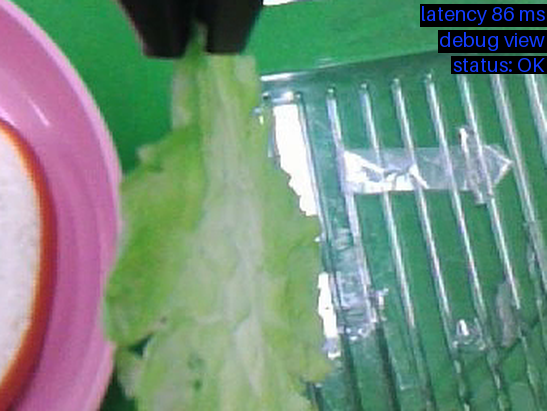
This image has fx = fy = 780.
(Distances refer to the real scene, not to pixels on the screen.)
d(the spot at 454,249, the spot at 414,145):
36 mm.
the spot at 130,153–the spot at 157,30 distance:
149 mm.
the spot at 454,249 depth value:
252 mm.
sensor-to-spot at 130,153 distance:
250 mm.
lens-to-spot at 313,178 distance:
252 mm.
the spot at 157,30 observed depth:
105 mm.
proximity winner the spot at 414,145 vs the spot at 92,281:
The spot at 92,281.
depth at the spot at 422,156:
258 mm.
